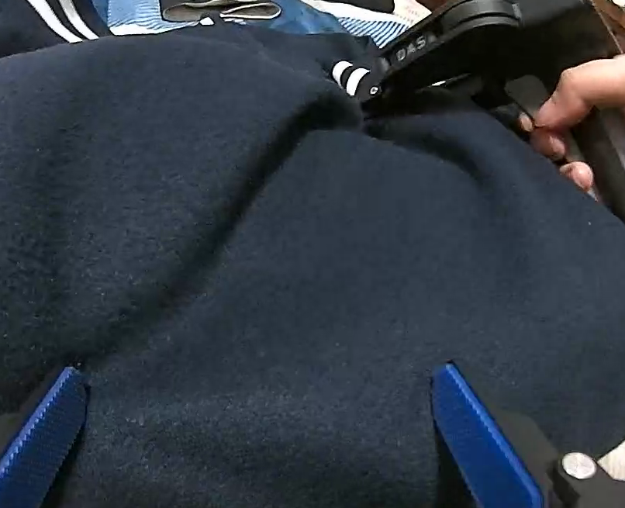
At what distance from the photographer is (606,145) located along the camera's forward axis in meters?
0.176

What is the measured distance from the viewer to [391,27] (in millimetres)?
610

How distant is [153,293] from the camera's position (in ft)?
0.395

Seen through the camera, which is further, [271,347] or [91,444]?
[271,347]

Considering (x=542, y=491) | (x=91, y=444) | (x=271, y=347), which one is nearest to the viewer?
(x=542, y=491)

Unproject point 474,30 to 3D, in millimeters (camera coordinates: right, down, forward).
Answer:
(66, -88, 168)

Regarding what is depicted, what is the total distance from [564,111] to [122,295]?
0.180m

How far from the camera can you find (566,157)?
0.631 ft

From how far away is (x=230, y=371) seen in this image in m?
0.115

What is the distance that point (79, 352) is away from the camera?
0.350ft

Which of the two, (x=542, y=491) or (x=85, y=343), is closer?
(x=542, y=491)

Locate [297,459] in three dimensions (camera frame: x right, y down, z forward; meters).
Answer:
(-0.003, 0.048, 0.104)

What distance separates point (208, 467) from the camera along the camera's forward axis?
0.322 feet

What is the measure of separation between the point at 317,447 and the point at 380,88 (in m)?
0.158

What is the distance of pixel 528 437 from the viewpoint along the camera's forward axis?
3.30 inches

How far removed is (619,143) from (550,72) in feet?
0.141

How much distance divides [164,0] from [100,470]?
0.439 meters

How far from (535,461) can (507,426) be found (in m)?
0.012

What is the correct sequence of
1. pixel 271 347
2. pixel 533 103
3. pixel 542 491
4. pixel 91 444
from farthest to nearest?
pixel 533 103 > pixel 271 347 > pixel 91 444 > pixel 542 491

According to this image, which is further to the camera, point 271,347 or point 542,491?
point 271,347

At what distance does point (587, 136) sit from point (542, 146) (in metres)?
0.023

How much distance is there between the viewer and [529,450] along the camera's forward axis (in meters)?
0.080

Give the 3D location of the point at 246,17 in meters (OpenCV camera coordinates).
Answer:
(-0.059, -0.232, 0.424)
